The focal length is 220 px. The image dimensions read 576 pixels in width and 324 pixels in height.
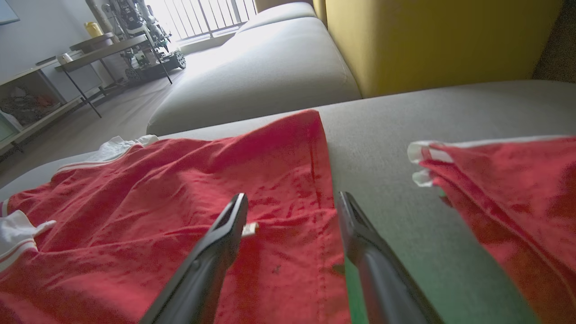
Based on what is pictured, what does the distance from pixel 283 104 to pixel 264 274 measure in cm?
39.8

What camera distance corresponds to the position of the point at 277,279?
0.137 meters

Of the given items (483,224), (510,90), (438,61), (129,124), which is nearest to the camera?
(483,224)

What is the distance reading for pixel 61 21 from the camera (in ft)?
7.390

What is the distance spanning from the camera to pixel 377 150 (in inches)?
8.52

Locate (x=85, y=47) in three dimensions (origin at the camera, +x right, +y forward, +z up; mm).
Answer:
(-2001, 2092, 1116)

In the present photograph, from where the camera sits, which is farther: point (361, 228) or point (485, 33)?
point (485, 33)

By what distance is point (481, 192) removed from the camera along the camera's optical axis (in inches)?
4.46

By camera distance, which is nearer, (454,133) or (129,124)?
(454,133)

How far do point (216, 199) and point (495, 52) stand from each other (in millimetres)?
460

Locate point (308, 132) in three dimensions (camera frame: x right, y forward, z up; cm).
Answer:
(2.2, 24.2, 3.1)

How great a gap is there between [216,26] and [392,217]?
3.718 meters

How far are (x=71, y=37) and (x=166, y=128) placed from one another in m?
3.053

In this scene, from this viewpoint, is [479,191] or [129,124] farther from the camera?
[129,124]

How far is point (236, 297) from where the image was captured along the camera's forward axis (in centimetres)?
13.4

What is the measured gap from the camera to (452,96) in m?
0.283

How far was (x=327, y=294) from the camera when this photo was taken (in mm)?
123

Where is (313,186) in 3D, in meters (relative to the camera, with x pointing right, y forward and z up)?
(0.022, 0.187, -0.022)

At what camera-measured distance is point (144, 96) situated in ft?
6.516

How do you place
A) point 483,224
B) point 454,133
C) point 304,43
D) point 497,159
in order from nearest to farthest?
point 483,224 < point 497,159 < point 454,133 < point 304,43

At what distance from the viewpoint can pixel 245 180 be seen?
8.39 inches

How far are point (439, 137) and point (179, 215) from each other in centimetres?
25.3

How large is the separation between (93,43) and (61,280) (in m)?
2.929
